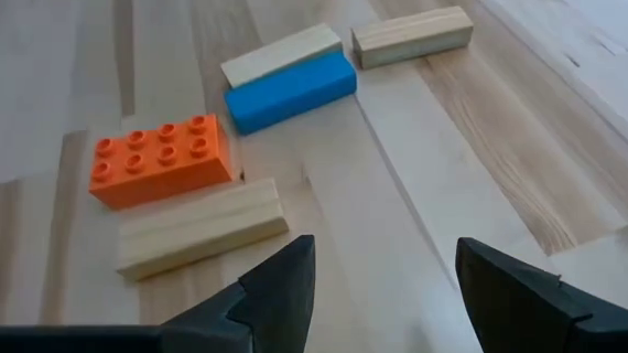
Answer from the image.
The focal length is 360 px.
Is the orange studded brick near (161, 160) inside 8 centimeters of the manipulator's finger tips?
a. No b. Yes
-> a.
